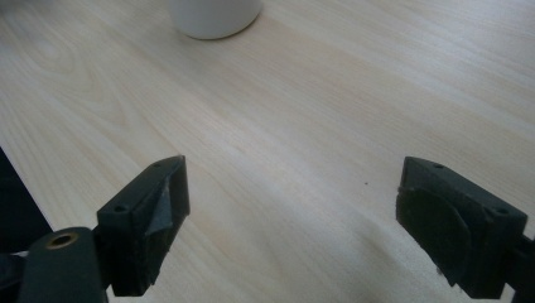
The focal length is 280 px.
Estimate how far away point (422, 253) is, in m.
0.115
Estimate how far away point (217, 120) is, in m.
0.164
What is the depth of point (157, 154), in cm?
15.7
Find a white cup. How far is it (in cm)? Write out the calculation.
Location: (208, 19)
Edges: (173, 19), (254, 19)
Span in the image = 254 - 173 = 81 px
Real span ≈ 5.9 cm
Depth = focal length * real span / span in the image = 280 * 5.9 / 81 = 20.4 cm
